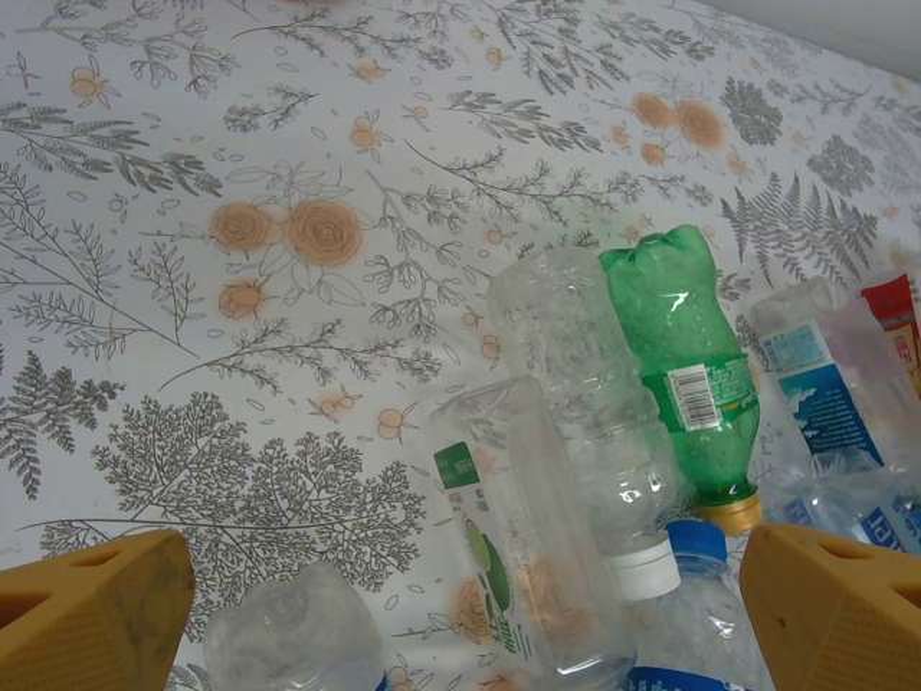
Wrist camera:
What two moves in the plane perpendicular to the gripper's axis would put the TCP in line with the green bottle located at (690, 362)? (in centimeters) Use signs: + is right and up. (+11.2, -5.4)
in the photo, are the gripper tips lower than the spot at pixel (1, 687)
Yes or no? No
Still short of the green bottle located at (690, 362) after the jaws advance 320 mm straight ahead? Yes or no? No
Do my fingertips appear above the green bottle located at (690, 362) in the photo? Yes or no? No
